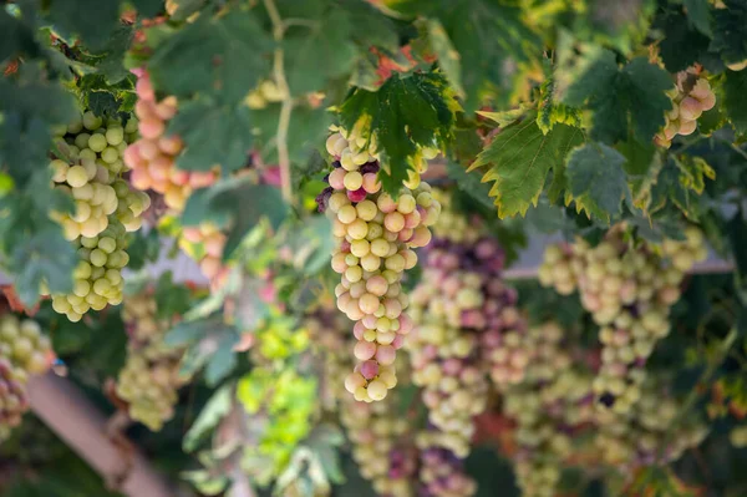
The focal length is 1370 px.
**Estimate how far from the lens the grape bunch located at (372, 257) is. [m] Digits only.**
1.20

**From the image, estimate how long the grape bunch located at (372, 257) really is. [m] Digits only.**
0.23

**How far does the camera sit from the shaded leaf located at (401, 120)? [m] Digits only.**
1.22

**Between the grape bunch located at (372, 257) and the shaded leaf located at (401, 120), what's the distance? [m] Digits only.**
0.13

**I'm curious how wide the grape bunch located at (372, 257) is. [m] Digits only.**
0.09

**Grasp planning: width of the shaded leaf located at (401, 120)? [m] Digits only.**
0.08

